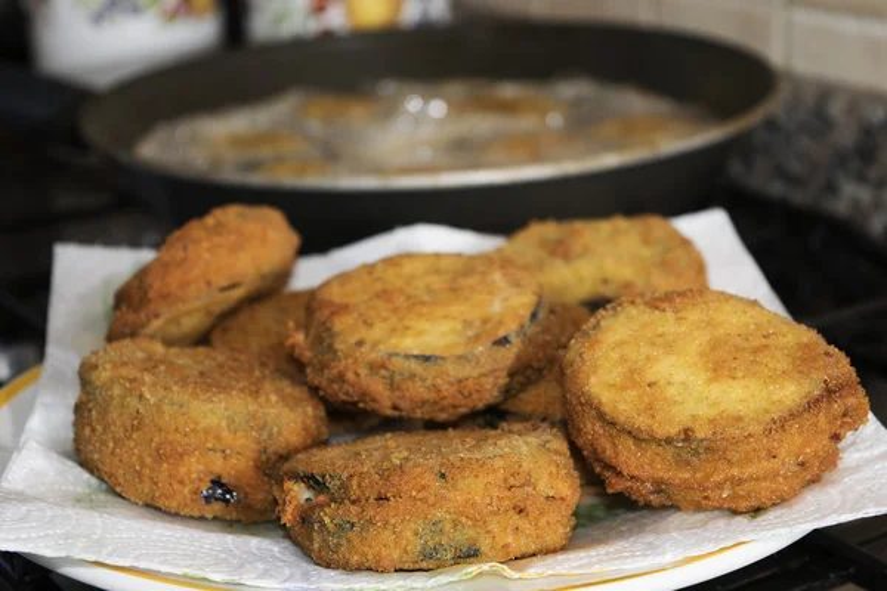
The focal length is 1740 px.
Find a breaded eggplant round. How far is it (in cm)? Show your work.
Pixel: (432, 497)
Edges: (281, 508), (577, 488)
Size in pixels = sqrt((577 - 281)^2 + (508 - 488)^2) = 297 px
True size: about 7.3 cm
Depth = focal length * true size / size in pixels = 1740 * 7.3 / 297 = 42.8 cm
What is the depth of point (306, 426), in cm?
47.6
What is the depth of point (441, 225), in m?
0.61
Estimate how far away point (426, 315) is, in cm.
48.6
